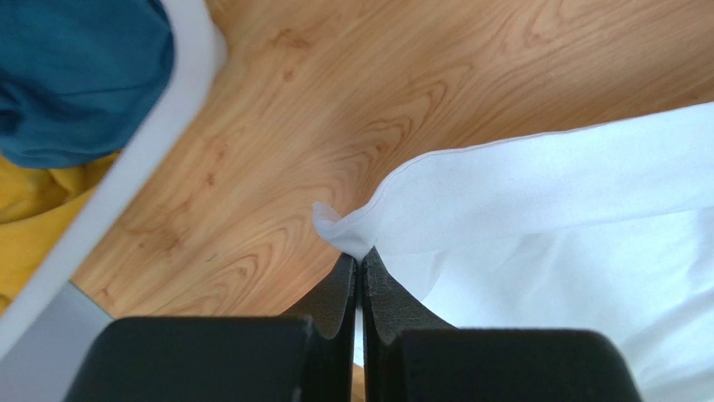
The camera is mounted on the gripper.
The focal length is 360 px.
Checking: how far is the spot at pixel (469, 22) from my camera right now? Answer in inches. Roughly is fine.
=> The spot at pixel (469, 22) appears at a camera distance of 8 inches.
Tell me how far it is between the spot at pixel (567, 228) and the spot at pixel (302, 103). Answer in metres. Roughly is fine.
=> A string stretched from the spot at pixel (567, 228) to the spot at pixel (302, 103) would measure 0.19 metres.
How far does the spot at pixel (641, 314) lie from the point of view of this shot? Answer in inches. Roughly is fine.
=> The spot at pixel (641, 314) lies at roughly 9 inches from the camera.
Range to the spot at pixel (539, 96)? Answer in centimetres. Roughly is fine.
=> The spot at pixel (539, 96) has a depth from the camera of 21 centimetres.
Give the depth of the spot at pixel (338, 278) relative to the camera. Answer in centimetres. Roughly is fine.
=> The estimated depth of the spot at pixel (338, 278) from the camera is 10 centimetres.
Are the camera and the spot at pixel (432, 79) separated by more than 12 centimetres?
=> yep
